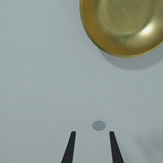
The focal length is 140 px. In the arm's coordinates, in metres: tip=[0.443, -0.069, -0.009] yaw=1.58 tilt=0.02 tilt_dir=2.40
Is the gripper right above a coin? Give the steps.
Coin: at (98, 125)
Going straight down, the gripper lands at: (91, 82)
Gap right in the image: about 0.011 m
Gap up in the image: about -0.085 m
Image right, in the arm's axes = (cos(yaw), sin(yaw)) = (cos(1.58), sin(1.58)) = (-0.009, 1.000)
Image up, in the arm's axes = (-sin(yaw), cos(yaw)) = (-1.000, -0.009)
Move = gap right * image right + gap up * image up = 0.011 * (-0.009, 1.000) + (-0.085) * (-1.000, -0.009) = (0.085, 0.012) m
New position = tip + move = (0.443, -0.069) + (0.085, 0.012) = (0.528, -0.057) m
Distance to move = sqrt(0.085^2 + 0.012^2) = 0.086 m
Lined up (within 0.02 m)? 0.086 >= 0.02, so no
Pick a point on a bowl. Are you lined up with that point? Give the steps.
Bowl: at (132, 12)
Going straight down, the gripper lands at: (91, 82)
Gap right in the image: about 0.048 m
Gap up in the image: about 0.099 m
Image right, in the arm's axes = (cos(yaw), sin(yaw)) = (cos(1.58), sin(1.58)) = (-0.009, 1.000)
Image up, in the arm's axes = (-sin(yaw), cos(yaw)) = (-1.000, -0.009)
Move = gap right * image right + gap up * image up = 0.048 * (-0.009, 1.000) + 0.099 * (-1.000, -0.009) = (-0.099, 0.047) m
New position = tip + move = (0.443, -0.069) + (-0.099, 0.047) = (0.344, -0.022) m
Distance to move = sqrt((-0.099)^2 + 0.047^2) = 0.110 m
Lined up (within 0.02 m)? 0.110 >= 0.02, so no
